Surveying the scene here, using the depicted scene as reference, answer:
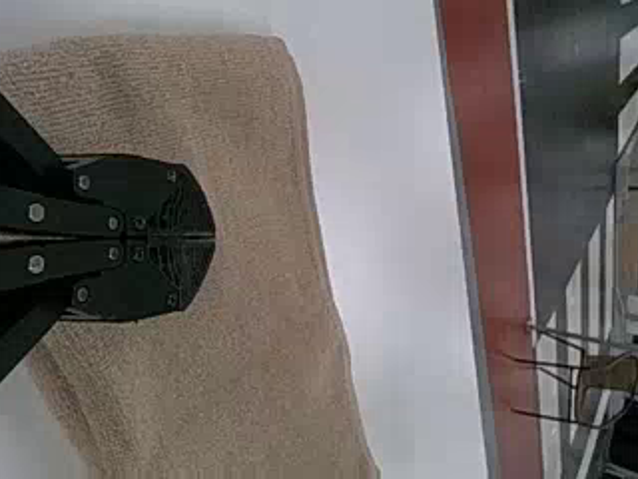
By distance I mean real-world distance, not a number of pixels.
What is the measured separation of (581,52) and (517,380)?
308.2 centimetres

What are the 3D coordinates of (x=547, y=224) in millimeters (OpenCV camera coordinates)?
(1940, -128, 3495)

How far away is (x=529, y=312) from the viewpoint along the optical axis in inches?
130.59

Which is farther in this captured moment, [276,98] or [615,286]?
[615,286]

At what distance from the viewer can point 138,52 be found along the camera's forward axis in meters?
0.216

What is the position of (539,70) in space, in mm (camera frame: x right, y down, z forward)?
(1620, -1242, 3017)

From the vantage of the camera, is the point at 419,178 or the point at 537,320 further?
the point at 537,320

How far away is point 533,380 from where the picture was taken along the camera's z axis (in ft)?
11.734

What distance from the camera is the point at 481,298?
2572mm

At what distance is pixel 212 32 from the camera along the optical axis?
24.9 centimetres

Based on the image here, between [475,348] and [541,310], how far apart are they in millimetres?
1398

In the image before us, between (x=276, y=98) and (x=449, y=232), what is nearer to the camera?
(x=276, y=98)

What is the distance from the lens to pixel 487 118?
2.415 meters

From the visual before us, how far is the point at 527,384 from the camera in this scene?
3.453 meters

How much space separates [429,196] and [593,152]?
5148 millimetres

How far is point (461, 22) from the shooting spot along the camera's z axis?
2.091 meters

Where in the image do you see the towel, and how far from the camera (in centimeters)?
[244, 248], 27.8 centimeters

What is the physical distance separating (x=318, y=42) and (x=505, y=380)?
3.262 metres
